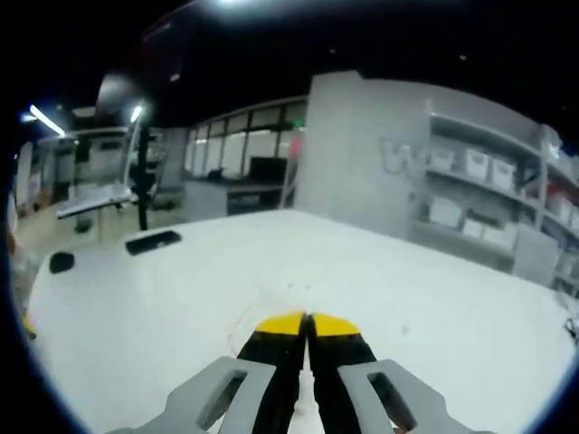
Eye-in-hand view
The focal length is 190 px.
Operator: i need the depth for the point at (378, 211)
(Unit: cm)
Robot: 242.4 centimetres
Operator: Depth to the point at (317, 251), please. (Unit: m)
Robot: 0.559 metres
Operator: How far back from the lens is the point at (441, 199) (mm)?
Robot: 1711 millimetres
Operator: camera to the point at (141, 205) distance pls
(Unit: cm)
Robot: 52.5 centimetres
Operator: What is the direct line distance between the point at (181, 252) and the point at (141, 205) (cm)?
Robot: 33.8 centimetres
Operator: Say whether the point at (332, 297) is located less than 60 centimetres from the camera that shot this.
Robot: yep
